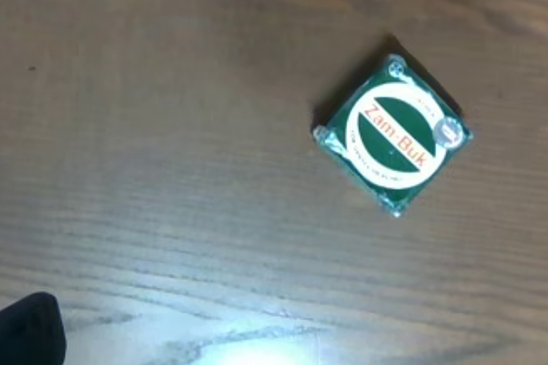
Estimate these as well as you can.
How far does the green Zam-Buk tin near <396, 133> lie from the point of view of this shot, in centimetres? 29.0
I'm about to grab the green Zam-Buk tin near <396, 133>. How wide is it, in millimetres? 62
